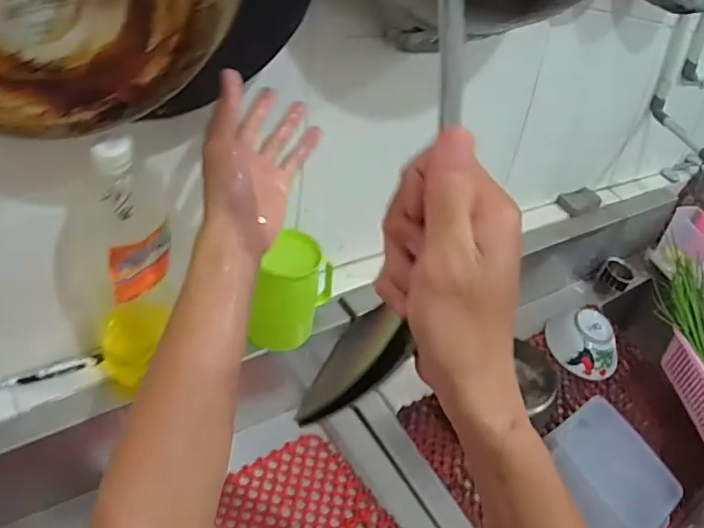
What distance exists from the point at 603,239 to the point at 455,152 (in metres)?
1.07

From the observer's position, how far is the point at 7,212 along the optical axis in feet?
1.51

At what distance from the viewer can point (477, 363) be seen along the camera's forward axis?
0.24 metres

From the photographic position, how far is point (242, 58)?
1.554ft

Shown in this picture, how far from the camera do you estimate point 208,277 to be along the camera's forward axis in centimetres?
37.2

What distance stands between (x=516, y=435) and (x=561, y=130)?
2.672 ft

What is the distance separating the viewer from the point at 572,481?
0.77m

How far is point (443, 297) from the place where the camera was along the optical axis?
9.09 inches

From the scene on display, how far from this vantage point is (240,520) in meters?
0.69

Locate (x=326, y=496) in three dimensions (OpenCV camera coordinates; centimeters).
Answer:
(-3.0, 32.0, 73.8)

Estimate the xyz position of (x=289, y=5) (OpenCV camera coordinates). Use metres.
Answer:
(-0.046, -0.227, 0.455)

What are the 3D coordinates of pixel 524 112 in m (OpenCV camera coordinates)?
(0.281, -0.250, 0.866)

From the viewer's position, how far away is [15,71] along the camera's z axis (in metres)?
0.32

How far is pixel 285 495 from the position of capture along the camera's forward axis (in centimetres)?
72.8
